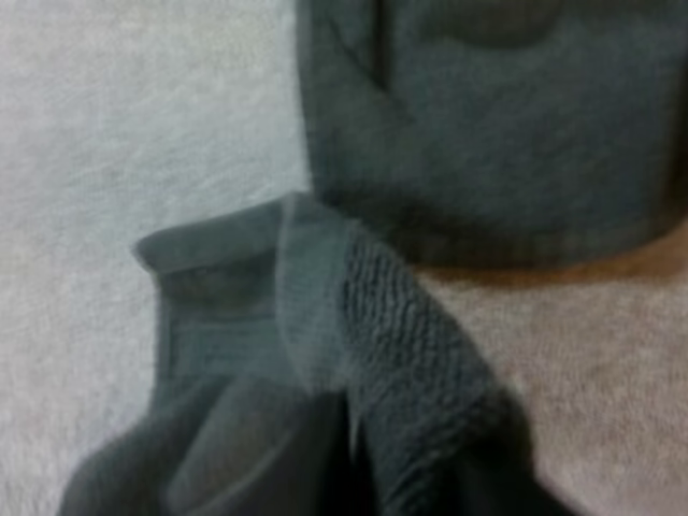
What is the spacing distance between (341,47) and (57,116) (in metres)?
0.14

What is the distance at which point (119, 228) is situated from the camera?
0.992 feet

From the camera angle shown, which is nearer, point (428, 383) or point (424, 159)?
point (428, 383)

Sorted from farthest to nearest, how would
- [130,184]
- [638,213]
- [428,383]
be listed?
1. [130,184]
2. [638,213]
3. [428,383]

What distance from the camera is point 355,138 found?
10.70 inches

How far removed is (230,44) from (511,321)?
7.03 inches

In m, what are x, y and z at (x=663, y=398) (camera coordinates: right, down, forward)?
(0.117, 0.049, 0.248)

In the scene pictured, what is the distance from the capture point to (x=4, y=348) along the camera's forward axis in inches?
11.98

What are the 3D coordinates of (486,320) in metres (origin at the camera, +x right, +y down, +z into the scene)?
(0.054, 0.021, 0.264)

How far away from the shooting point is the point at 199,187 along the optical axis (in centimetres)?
29.8

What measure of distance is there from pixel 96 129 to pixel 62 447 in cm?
14.7

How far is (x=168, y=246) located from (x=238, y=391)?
73 mm

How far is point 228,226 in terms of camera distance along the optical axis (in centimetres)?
28.6

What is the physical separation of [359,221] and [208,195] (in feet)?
0.25

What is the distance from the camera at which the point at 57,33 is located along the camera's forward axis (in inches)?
12.81

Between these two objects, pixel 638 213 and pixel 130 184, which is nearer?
pixel 638 213

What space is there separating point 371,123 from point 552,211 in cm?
8.1

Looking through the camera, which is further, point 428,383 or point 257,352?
point 257,352

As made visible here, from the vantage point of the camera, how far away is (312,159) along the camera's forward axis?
0.919 ft

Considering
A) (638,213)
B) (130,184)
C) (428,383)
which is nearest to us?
(428,383)

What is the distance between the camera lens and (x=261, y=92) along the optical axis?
11.75 inches

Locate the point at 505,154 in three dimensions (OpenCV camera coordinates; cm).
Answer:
(6.1, -4.5, 26.0)

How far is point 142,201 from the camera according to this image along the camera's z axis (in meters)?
0.30
